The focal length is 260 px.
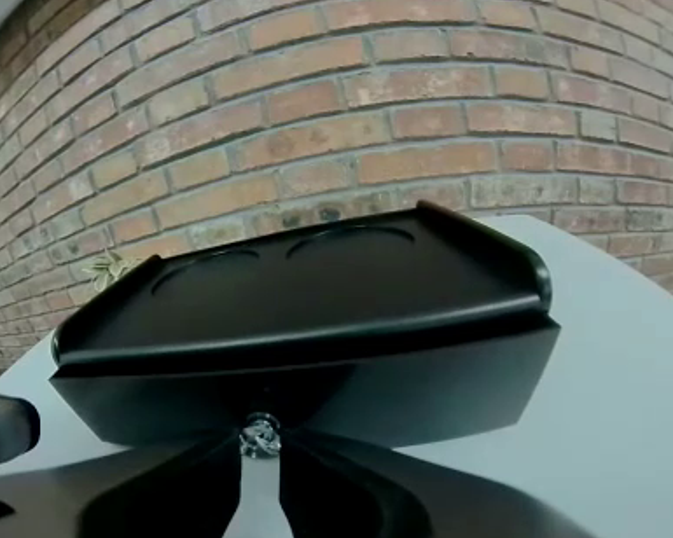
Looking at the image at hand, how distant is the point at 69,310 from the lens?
1.521ft

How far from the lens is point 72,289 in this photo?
17.40 inches

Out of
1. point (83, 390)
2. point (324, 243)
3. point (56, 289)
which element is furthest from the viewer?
point (56, 289)

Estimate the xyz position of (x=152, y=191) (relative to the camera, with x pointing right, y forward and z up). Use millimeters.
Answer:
(-315, 389, 150)

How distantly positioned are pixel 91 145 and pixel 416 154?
1.864 feet

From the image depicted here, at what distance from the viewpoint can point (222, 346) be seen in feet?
0.339

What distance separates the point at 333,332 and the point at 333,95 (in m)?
0.379

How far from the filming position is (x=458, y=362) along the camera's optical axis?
0.113 m

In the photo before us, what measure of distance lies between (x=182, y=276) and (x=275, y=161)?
28.8cm

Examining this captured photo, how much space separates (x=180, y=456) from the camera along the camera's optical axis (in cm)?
5.4

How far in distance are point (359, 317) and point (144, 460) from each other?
0.094 m

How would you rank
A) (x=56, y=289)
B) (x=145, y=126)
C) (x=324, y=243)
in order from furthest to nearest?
(x=56, y=289), (x=145, y=126), (x=324, y=243)

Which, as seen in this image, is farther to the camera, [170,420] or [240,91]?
[240,91]

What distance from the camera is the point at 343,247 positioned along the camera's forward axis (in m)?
0.167

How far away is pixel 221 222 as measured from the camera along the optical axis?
1.386 feet

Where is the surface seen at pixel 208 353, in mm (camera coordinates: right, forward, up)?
(-55, 102, -37)

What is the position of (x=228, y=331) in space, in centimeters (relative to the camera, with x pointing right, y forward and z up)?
(-4.8, 10.9, -2.8)

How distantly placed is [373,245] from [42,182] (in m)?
0.689

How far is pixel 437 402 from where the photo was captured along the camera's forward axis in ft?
0.385

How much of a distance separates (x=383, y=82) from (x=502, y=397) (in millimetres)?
409

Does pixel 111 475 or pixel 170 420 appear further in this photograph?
pixel 170 420

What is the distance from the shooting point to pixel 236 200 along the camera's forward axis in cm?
41.1

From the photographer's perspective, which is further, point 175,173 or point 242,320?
point 175,173
